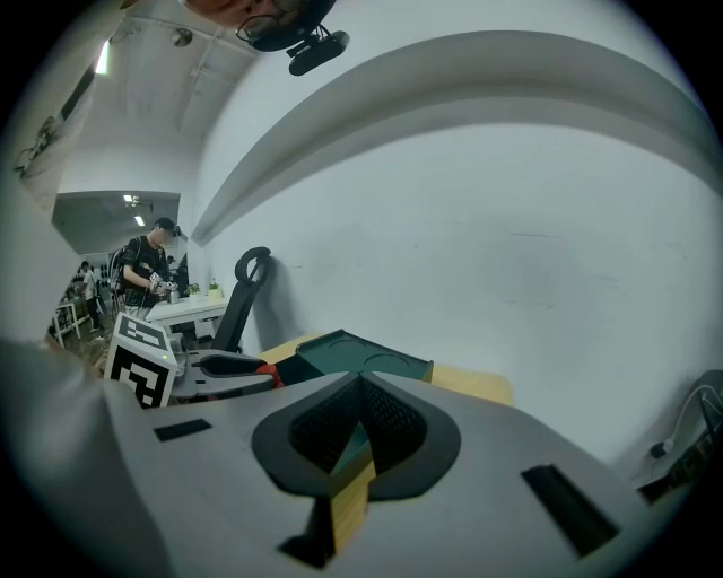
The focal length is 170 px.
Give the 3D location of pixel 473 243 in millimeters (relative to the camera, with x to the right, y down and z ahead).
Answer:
(249, -98, 322)

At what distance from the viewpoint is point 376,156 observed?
0.415 meters

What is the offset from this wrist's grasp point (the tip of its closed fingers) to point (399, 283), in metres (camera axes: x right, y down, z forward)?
(0.110, -0.065, 0.322)

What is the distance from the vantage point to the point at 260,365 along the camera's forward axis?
21.8 cm

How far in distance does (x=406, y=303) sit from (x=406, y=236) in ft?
0.551

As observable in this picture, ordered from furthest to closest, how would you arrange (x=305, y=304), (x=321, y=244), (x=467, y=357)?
(x=305, y=304), (x=321, y=244), (x=467, y=357)

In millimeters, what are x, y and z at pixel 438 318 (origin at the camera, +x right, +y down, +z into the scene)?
(191, 73, 382)

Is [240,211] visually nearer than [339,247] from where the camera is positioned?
No

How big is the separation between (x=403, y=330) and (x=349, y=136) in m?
0.632

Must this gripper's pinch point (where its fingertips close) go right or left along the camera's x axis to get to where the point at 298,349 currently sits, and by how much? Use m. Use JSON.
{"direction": "left", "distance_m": 0.120}

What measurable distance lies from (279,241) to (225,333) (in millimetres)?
445

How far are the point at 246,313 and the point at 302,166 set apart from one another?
1.946 ft

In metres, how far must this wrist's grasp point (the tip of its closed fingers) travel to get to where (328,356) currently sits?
0.246

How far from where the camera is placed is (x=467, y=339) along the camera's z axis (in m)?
0.349

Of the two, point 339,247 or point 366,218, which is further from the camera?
point 339,247

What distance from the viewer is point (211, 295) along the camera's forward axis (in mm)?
1209

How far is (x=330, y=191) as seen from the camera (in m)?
0.516

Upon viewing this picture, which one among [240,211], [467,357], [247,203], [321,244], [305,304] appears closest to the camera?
[467,357]

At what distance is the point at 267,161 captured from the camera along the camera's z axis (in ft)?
2.050

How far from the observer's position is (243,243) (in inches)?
36.58

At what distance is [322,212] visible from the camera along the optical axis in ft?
1.786

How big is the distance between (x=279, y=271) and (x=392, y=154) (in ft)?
2.056

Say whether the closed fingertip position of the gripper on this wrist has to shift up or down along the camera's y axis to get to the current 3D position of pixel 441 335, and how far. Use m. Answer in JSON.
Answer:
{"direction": "down", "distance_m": 0.062}

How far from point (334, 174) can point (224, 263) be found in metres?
1.275

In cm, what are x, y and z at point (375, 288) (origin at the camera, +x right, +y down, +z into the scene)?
(4.6, 0.0, 46.7)

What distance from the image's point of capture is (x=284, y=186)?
0.652 m

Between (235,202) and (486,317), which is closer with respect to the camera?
(486,317)
